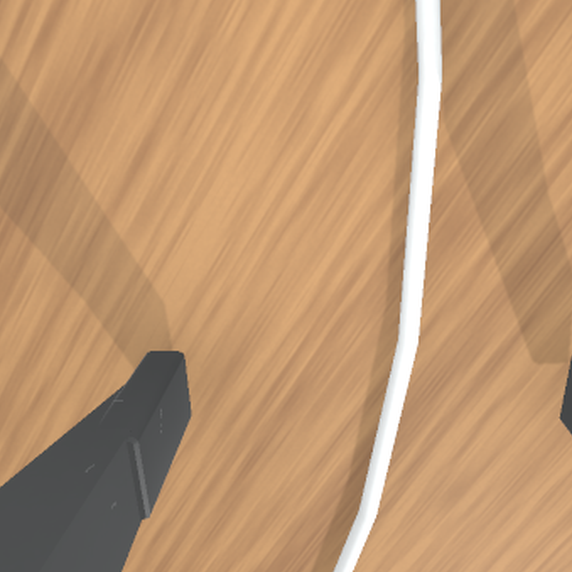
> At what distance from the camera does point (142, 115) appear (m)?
0.076 m
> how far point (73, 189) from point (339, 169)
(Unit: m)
0.048 m
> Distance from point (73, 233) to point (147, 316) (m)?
0.020 m
